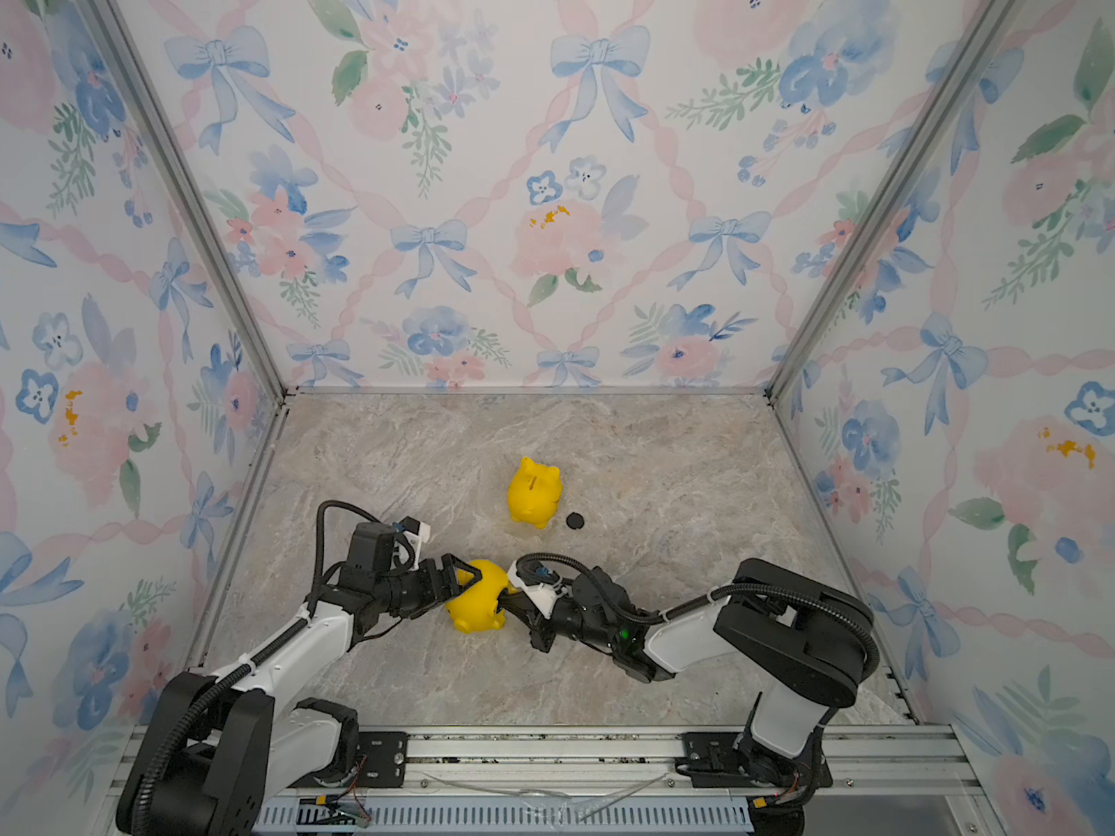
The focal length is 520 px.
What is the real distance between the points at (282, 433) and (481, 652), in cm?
66.5
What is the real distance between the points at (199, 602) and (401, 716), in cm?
45.0
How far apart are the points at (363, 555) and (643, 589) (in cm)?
51.1
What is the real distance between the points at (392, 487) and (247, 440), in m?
0.359
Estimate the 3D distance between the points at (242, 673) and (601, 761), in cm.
55.7
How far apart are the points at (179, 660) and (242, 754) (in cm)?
60.9
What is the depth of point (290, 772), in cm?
55.1
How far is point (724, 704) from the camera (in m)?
0.811
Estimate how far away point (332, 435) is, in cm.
115.4
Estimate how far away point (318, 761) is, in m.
0.615
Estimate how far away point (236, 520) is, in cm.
107.1
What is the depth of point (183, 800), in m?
0.409
